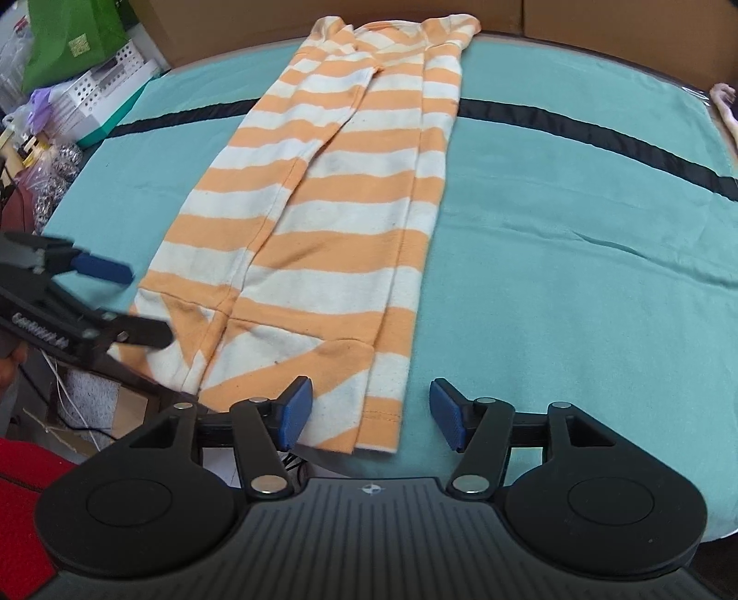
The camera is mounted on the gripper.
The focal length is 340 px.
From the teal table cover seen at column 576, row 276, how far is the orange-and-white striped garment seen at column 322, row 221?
Estimated: 154 millimeters.

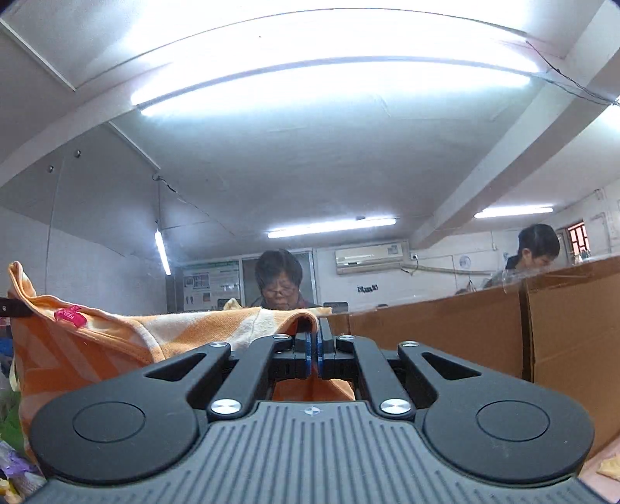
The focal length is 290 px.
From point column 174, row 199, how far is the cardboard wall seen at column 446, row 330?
Estimated: 1837 millimeters.

